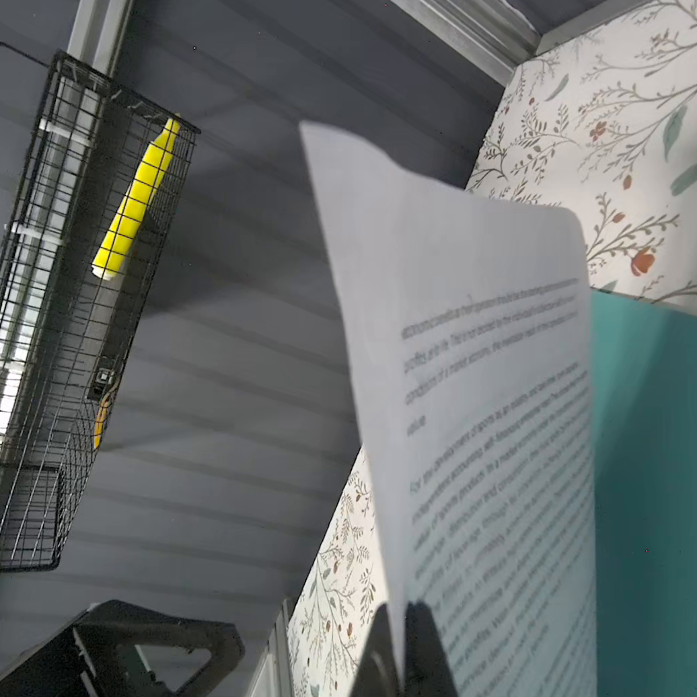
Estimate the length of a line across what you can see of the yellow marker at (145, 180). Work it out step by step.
Physical size ≈ 11.7 cm
Endpoints: (101, 278), (173, 120)
Size in the image = √((173 - 101)² + (278 - 120)²) = 174 px
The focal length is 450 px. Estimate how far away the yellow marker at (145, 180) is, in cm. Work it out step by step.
Depth = focal length · physical size / size in the image = 450 · 11.7 / 174 = 30.3 cm
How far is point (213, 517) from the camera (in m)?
0.586
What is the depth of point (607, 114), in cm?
33.7
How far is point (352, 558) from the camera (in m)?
0.497
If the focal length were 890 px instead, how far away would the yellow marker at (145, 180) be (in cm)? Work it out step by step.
Depth = focal length · physical size / size in the image = 890 · 11.7 / 174 = 59.8 cm
